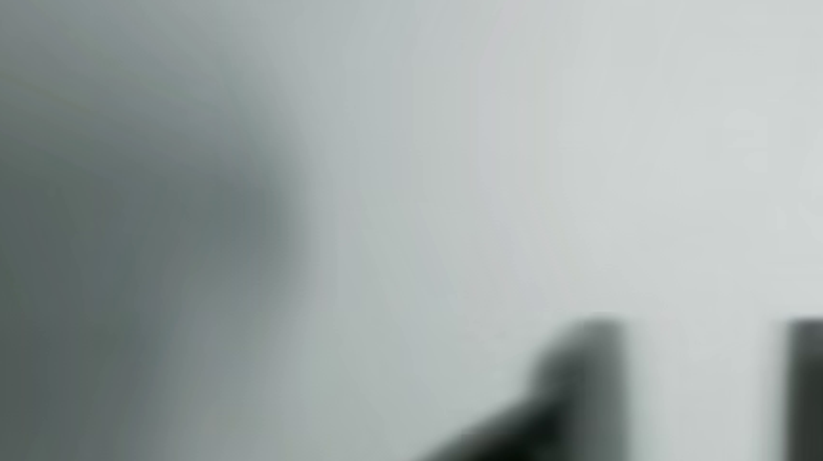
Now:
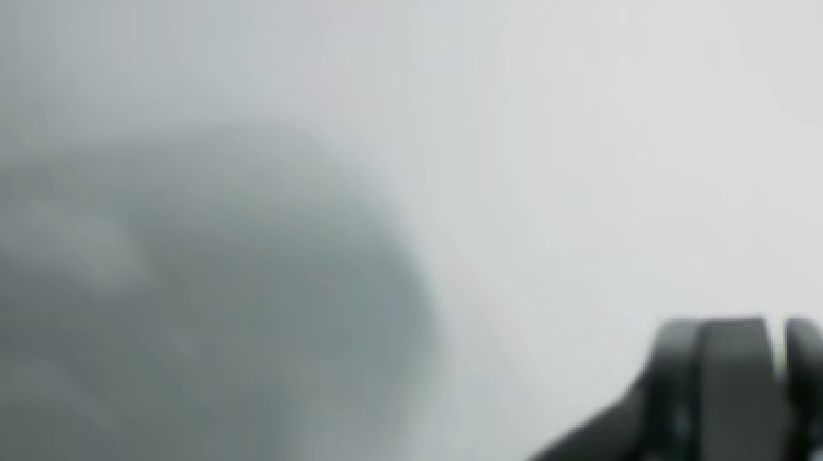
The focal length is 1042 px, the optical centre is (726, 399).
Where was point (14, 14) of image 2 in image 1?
out of view
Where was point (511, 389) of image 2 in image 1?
[704, 207]
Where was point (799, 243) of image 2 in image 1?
out of view
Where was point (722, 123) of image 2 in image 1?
out of view
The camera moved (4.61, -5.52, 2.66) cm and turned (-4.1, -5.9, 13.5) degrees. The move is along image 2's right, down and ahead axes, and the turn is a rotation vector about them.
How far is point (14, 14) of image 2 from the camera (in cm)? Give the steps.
Match in image 1: out of view, so can't triangulate
Depth ≈ 21.2 cm
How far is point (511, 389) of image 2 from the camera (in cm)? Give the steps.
Match in image 1: (704, 207)
Lens distortion: small
With the camera's turn undone = (704, 207) rotated by (4.1, 5.9, -13.5) degrees = (757, 127)
Shift in y = 127 - 389 = -262 px
Pixels from centre = 127 - 399 = -272 px
Depth = (focal length × move down - pixels from centre × move ahead) / shift = (1042 × (-5.52) - (-272) × 2.66) / (-262) = (-5751.84 - (-723.52)) / (-262) = -5028.32 / (-262) = 19.2 cm
